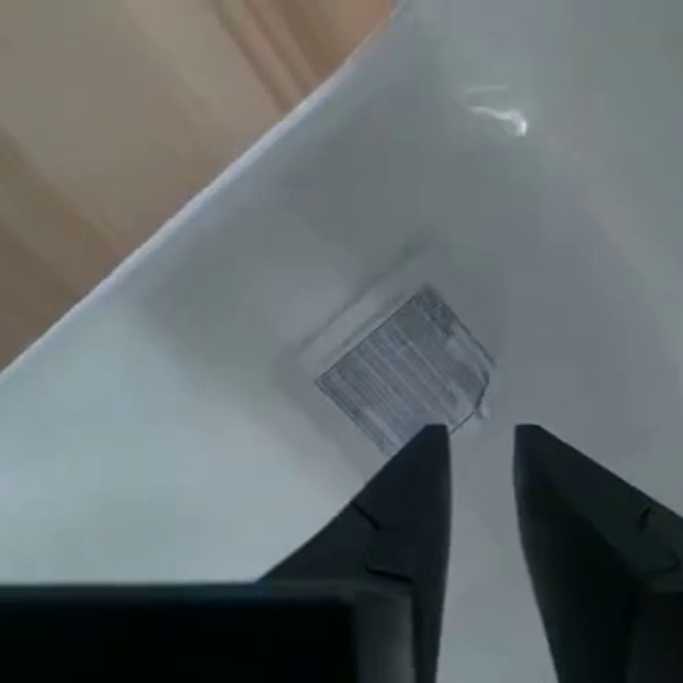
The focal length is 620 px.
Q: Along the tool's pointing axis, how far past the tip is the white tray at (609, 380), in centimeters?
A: About 6.4 centimeters
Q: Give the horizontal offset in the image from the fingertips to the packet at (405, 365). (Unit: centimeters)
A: Left 1.7 centimeters
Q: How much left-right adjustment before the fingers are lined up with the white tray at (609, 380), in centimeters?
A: Right 4.0 centimeters
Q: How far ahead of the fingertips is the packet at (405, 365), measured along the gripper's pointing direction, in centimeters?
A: About 5.1 centimeters
